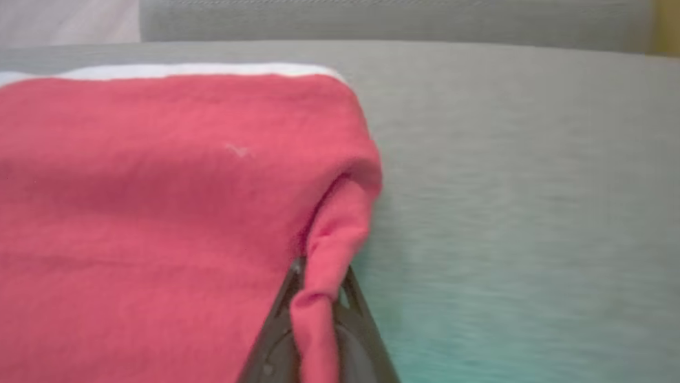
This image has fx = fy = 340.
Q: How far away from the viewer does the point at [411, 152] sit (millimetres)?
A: 156 mm
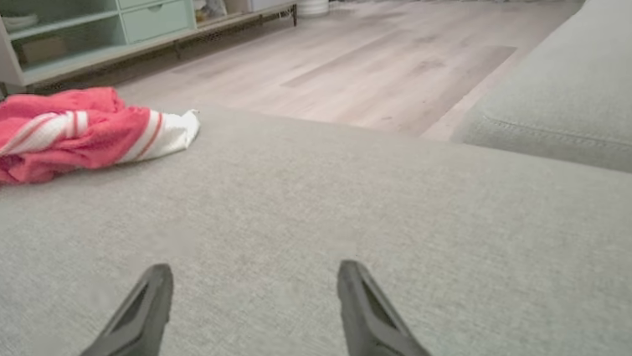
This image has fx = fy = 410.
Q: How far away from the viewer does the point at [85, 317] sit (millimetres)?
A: 188 mm
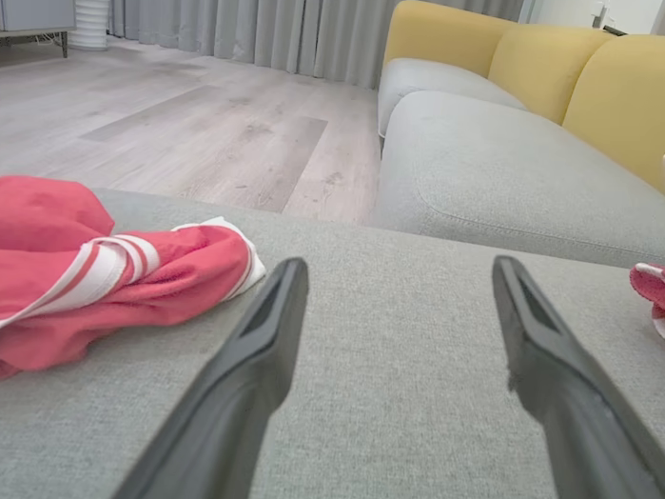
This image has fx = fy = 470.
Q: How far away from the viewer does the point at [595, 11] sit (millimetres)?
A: 2067 mm
